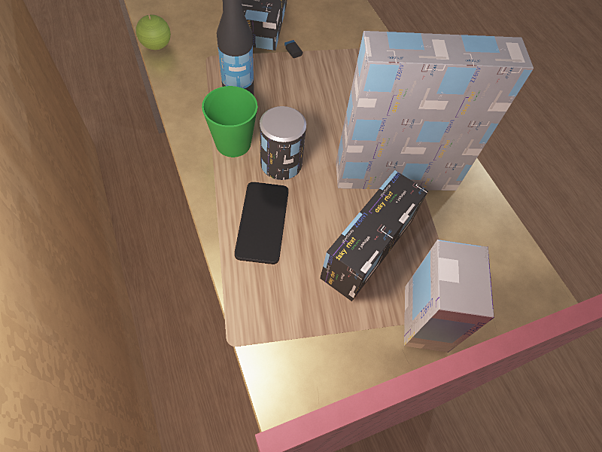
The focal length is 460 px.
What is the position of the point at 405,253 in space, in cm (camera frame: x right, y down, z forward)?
(16.9, 4.5, 75.3)

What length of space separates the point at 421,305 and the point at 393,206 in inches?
6.02

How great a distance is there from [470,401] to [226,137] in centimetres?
116.9

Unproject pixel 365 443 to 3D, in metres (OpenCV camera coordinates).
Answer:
(0.190, 0.640, 1.366)

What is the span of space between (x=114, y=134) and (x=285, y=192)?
52.87 inches

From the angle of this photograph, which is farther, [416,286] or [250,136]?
[250,136]

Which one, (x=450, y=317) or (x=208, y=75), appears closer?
(x=450, y=317)

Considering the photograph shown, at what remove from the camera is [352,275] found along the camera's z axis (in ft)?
2.100

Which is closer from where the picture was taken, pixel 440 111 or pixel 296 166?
pixel 440 111

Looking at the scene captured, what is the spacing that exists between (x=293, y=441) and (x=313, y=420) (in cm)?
2.3

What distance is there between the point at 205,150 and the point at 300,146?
0.621 feet

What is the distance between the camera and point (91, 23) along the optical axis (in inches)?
86.04

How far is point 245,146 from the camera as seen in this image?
31.90 inches

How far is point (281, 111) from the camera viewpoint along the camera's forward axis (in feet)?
2.429

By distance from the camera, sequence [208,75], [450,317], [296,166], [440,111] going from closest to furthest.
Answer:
1. [450,317]
2. [440,111]
3. [296,166]
4. [208,75]

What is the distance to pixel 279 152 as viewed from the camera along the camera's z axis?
738mm

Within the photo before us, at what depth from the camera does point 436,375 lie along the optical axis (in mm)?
417

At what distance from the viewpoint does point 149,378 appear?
4.646ft

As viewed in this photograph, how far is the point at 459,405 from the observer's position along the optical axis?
143.6cm

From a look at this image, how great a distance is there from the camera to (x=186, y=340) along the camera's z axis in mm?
1481

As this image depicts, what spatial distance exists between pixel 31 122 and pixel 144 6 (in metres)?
0.349

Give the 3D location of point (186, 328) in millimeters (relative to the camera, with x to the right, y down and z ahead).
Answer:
(-371, 332, 1499)

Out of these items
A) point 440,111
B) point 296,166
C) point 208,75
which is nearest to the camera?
point 440,111
